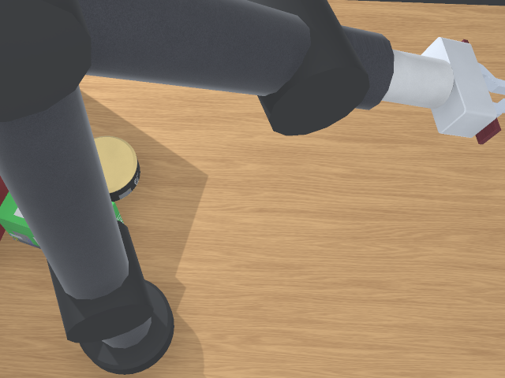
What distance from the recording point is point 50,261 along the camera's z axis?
552mm

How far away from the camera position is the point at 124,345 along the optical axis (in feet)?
2.490

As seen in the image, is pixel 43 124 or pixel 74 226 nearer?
pixel 43 124

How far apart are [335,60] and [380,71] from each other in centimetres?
6.2

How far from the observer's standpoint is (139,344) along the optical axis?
2.533 ft

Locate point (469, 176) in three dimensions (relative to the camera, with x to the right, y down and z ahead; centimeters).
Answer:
(28.6, -1.6, 90.4)

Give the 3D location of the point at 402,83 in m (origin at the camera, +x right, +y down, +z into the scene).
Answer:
(0.122, -0.086, 0.563)

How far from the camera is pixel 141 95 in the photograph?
96.5 centimetres

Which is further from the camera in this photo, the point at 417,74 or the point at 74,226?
the point at 417,74

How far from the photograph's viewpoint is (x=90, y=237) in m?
0.508

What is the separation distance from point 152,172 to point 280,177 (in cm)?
16.9

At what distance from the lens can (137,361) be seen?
764 millimetres

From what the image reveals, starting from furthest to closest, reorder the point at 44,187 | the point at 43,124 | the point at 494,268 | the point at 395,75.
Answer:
the point at 494,268
the point at 395,75
the point at 44,187
the point at 43,124

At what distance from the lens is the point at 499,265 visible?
84.8cm

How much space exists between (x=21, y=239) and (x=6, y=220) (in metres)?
0.060

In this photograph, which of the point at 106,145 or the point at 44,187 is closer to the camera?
the point at 44,187

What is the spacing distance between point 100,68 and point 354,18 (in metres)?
0.725

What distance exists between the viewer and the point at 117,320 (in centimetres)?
64.1

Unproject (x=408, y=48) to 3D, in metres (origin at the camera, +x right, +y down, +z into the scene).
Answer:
(0.227, -0.205, 0.999)

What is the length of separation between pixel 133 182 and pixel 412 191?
0.361 m

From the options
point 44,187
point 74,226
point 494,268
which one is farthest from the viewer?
point 494,268

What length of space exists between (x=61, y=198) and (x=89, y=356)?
0.379m

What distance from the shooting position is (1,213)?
804 mm
